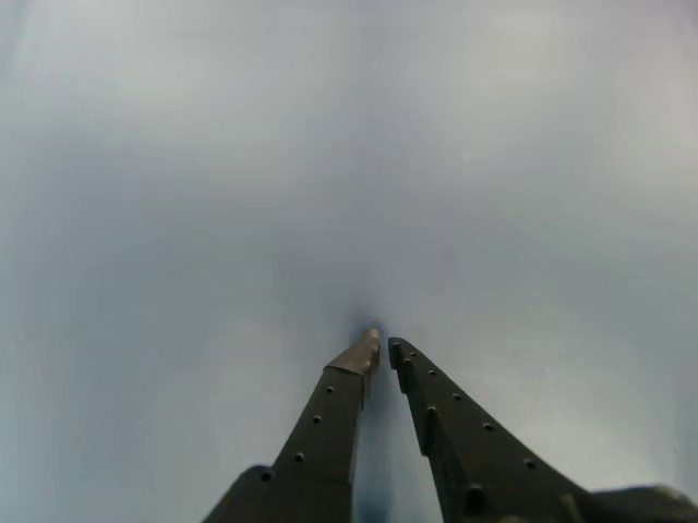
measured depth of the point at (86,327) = 13.5 centimeters
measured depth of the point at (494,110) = 14.0 centimeters
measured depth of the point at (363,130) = 14.0 centimeters
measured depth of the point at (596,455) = 12.2 centimeters
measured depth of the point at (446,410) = 8.0 centimeters
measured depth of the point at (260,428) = 12.8 centimeters
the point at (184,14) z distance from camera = 15.0 centimeters
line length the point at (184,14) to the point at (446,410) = 23.1 centimeters
